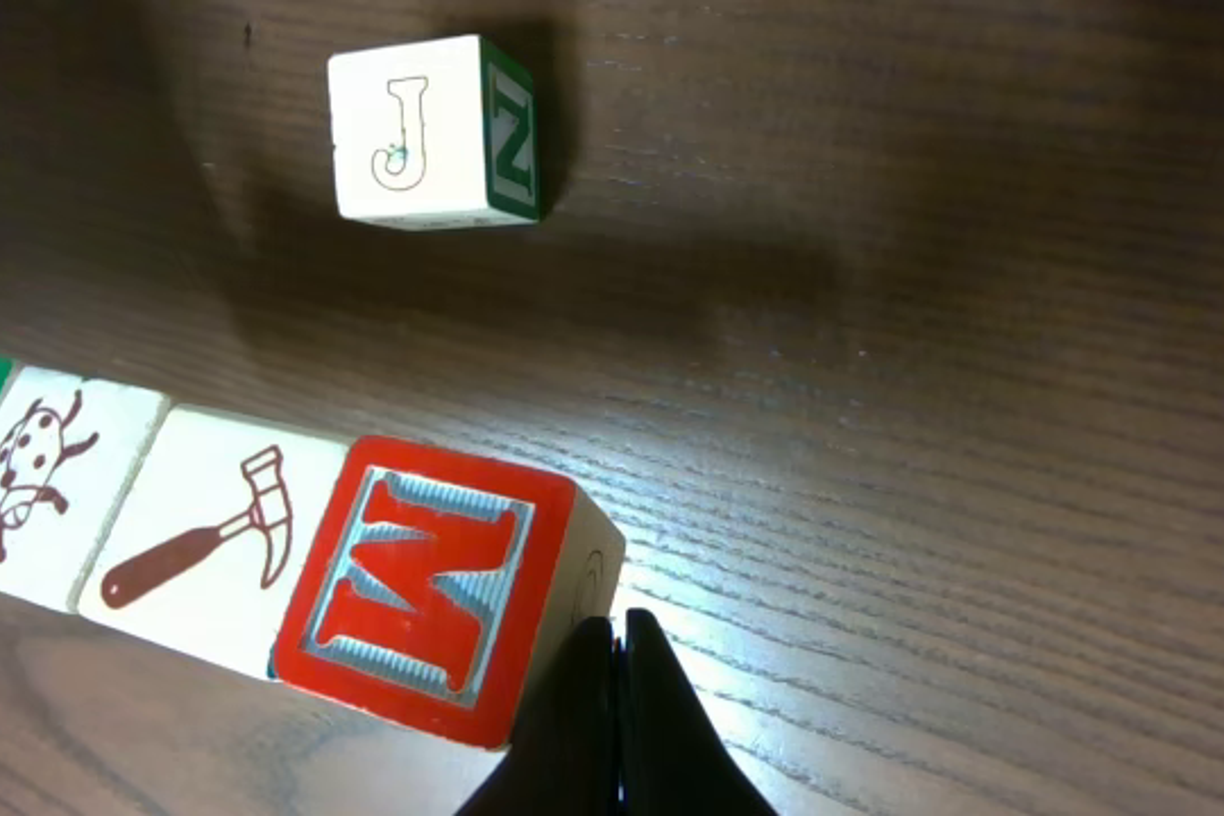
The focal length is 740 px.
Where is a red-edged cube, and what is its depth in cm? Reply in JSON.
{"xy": [461, 567], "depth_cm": 8.4}
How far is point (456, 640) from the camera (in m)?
0.081
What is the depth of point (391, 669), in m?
0.082
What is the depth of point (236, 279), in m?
0.177
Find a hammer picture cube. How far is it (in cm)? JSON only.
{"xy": [205, 551], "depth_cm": 9.7}
